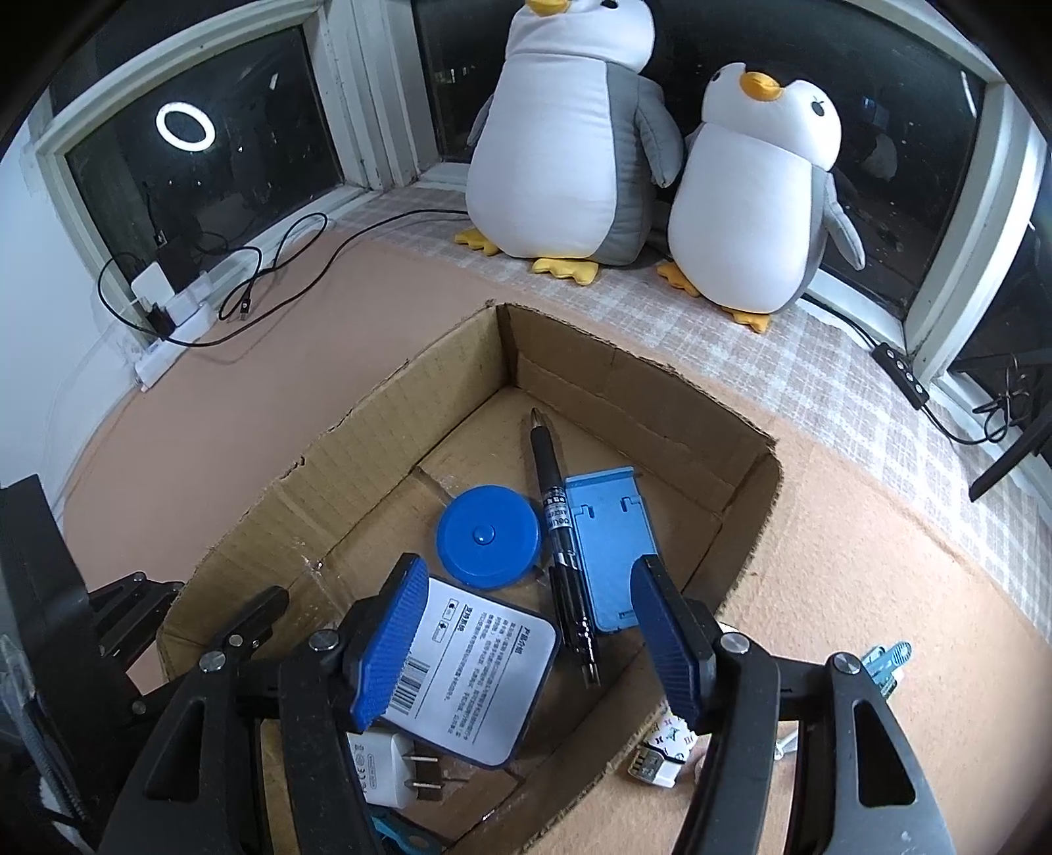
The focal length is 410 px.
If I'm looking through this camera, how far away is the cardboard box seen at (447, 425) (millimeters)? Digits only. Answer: 231
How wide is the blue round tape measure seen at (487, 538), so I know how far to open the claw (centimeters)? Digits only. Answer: 5.0
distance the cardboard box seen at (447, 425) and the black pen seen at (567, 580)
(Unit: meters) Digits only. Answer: 0.112
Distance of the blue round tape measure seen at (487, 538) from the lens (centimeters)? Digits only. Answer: 18.5
